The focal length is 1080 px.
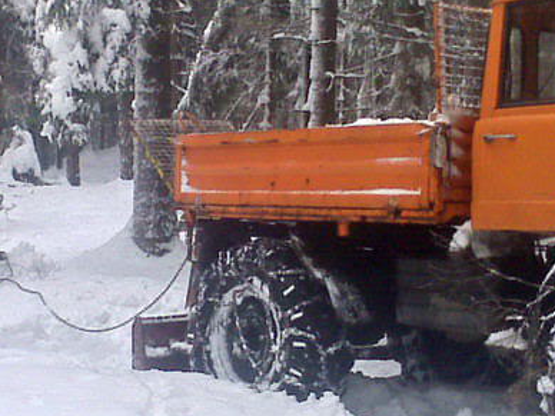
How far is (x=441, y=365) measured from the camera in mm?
7879

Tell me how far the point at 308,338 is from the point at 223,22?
10.6 m

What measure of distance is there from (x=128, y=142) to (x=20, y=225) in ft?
21.4

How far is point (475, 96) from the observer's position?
678 centimetres

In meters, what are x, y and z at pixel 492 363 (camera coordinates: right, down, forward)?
(1.52, 1.10, 7.84)

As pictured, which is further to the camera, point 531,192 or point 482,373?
point 482,373

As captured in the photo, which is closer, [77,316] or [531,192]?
[531,192]

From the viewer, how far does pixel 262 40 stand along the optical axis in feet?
51.1

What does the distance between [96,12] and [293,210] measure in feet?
25.9

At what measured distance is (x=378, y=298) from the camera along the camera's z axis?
751 centimetres

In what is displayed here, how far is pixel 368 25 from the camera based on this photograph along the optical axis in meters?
12.1

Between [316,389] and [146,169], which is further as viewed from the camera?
[146,169]

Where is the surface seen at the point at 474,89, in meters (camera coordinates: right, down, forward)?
(1.22, -0.74, 6.80)

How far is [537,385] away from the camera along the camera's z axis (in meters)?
5.59

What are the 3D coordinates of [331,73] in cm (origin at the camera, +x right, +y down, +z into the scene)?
(57, -144, 1160)

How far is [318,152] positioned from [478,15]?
69.3 inches

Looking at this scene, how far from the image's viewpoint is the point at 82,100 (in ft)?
55.6

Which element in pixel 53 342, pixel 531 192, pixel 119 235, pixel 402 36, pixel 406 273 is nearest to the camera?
pixel 531 192

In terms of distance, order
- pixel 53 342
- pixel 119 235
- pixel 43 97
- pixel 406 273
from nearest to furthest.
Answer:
pixel 406 273
pixel 53 342
pixel 119 235
pixel 43 97

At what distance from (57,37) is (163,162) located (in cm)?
329

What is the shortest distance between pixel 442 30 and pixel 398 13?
516 centimetres

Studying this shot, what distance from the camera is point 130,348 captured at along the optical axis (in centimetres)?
925

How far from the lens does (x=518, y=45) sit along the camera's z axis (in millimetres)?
6142
